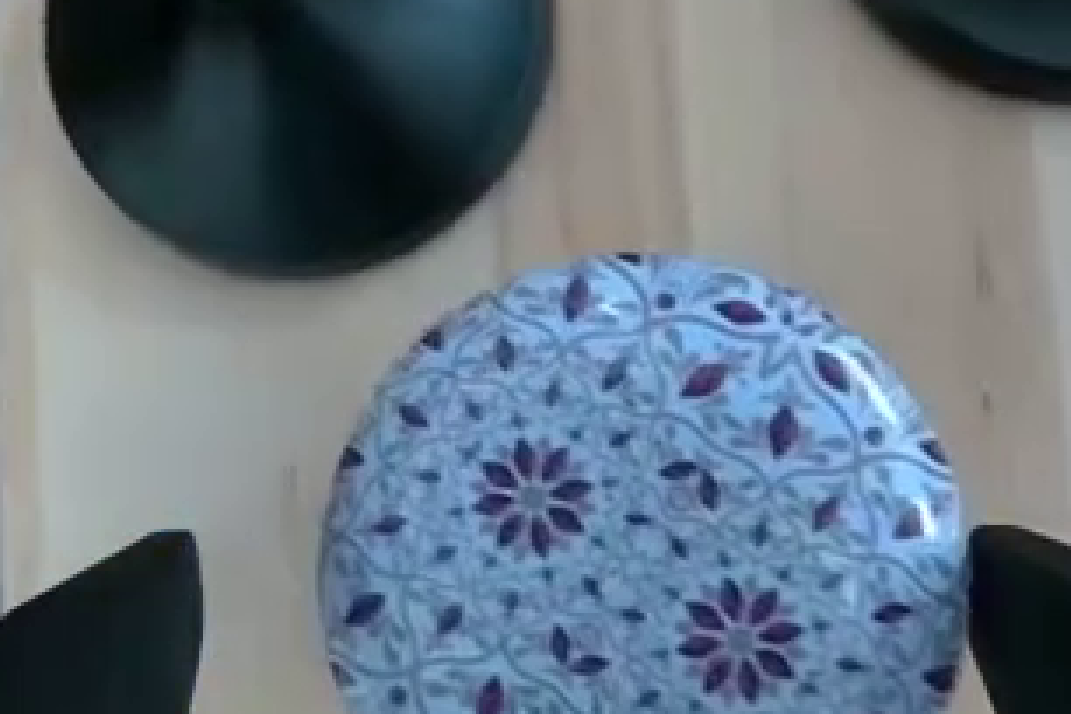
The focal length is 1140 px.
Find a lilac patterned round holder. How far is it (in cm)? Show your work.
Position in the image: (638, 579)
Edges: (320, 581), (964, 581)
Apparent span = 964 - 320 = 644 px
Actual span ~ 5.9 cm
Depth = focal length * actual span / apparent span = 1140 * 5.9 / 644 = 10.4 cm
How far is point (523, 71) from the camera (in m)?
0.15
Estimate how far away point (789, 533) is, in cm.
10.3
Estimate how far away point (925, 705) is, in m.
0.10
